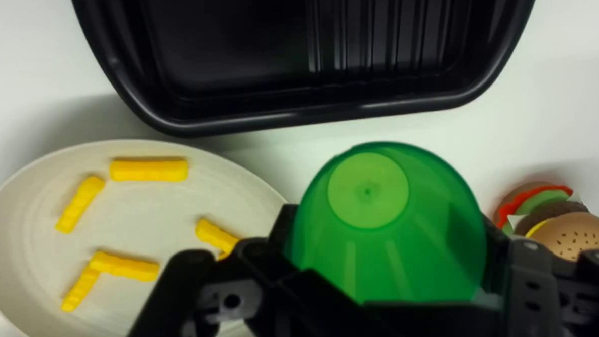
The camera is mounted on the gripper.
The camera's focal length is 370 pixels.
For my depth test, please say which of the cup located at x=381, y=262 and the plate located at x=150, y=214 is the farther object.
Answer: plate
Please tell me the depth of pixel x=17, y=39 as seen from the camera. I need it in cm.
Answer: 22.3
i need the depth for pixel x=590, y=192
I need it in cm.
Answer: 33.0
distance from camera to pixel x=60, y=320, in cm?
Answer: 32.7
Let me know the depth of pixel x=272, y=243. I need it in cm.
Answer: 12.2
Tell me the distance from the viewpoint to pixel x=371, y=240. I need it in cm.
Answer: 16.3
